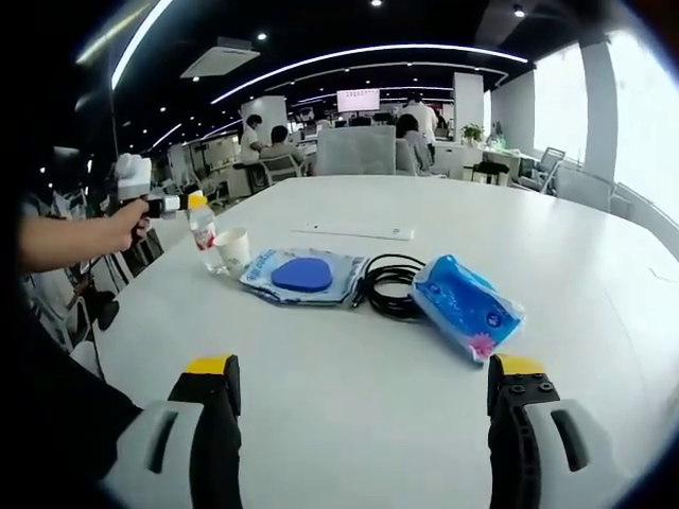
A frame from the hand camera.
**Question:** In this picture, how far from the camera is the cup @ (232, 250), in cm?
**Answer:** Around 36.0 cm.

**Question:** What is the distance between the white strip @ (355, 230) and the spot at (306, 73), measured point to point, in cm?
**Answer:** About 576.9 cm apart.

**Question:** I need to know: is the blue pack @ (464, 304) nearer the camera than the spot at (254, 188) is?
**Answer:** Yes

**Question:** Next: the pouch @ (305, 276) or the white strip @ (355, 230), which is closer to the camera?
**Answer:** Closer: the pouch

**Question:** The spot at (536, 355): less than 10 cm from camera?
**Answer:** No

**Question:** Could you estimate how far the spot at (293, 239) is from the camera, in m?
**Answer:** The depth is 0.530 m.

